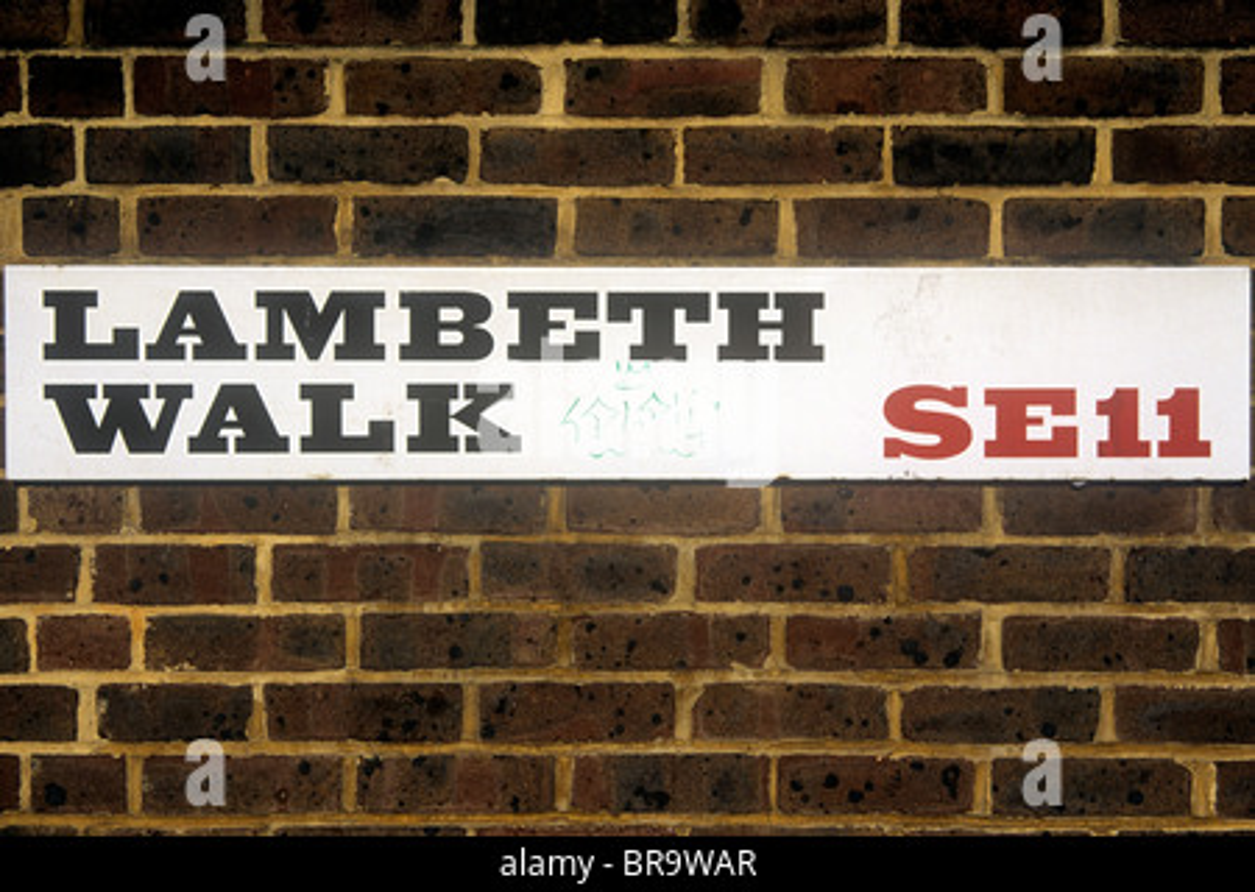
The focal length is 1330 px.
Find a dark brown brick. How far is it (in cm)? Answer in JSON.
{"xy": [1008, 575], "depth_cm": 144.4}
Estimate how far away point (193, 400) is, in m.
1.42
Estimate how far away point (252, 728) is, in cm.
145.5
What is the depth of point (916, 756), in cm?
145.9
